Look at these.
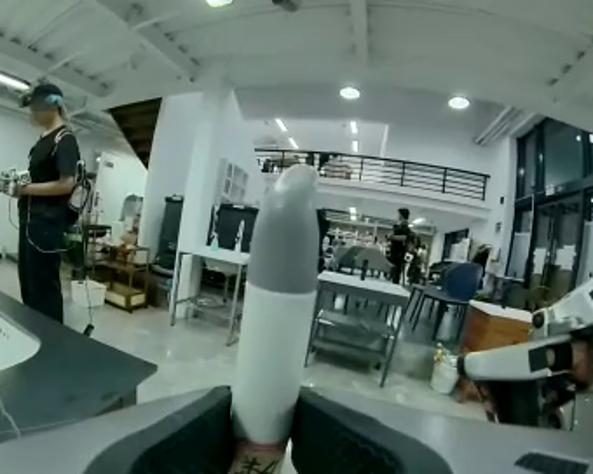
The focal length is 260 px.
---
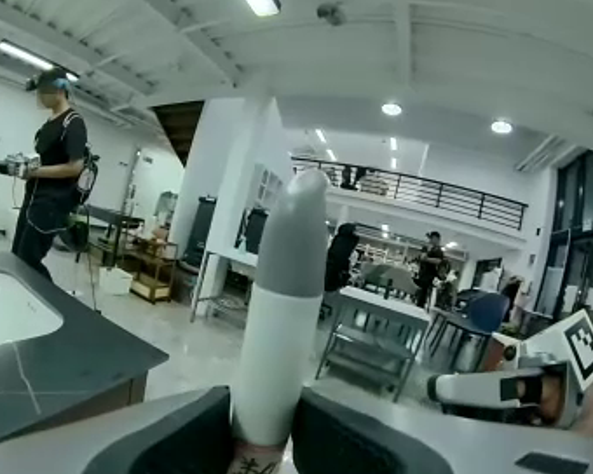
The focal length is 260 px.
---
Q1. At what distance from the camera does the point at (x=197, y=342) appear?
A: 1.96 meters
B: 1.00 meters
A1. A

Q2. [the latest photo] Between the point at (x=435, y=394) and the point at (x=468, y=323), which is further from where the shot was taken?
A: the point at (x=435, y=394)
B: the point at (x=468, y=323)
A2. B

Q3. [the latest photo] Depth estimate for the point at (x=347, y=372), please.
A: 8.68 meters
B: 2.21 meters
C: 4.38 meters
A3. B

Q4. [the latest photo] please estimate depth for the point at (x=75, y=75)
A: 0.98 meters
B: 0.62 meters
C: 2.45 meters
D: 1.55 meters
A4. C

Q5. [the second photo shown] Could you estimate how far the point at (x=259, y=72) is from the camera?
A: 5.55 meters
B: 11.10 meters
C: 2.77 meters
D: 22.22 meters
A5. C

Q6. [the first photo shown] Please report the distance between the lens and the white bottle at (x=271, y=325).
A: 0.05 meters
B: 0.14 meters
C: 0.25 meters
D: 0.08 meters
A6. D

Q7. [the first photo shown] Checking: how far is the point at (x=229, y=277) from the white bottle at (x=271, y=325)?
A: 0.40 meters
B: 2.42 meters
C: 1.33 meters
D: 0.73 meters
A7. B

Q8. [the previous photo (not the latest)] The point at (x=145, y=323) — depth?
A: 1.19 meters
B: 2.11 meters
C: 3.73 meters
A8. B

